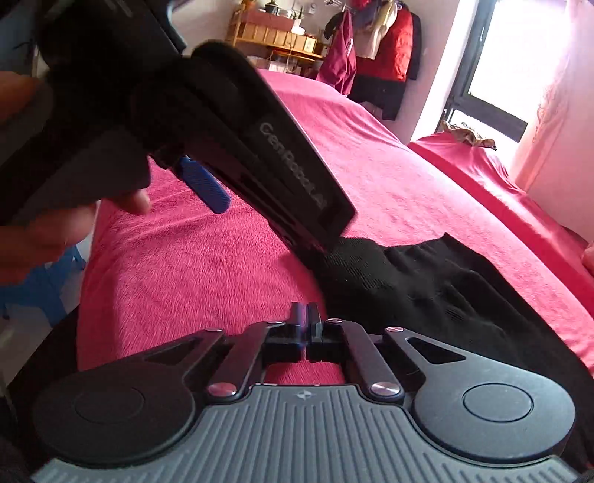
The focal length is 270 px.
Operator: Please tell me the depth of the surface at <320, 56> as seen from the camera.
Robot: About 5.2 feet
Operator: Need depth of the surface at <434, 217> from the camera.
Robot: About 1.2 feet
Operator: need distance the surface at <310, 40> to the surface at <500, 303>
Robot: About 6.4 feet
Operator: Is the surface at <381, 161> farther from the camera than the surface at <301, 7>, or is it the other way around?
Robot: The surface at <301, 7>
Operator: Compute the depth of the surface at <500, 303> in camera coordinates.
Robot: About 0.7 feet
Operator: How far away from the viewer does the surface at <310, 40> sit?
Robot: About 5.0 feet
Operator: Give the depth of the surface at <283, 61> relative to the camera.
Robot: About 5.2 feet
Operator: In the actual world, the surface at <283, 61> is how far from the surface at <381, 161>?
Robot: About 5.1 feet
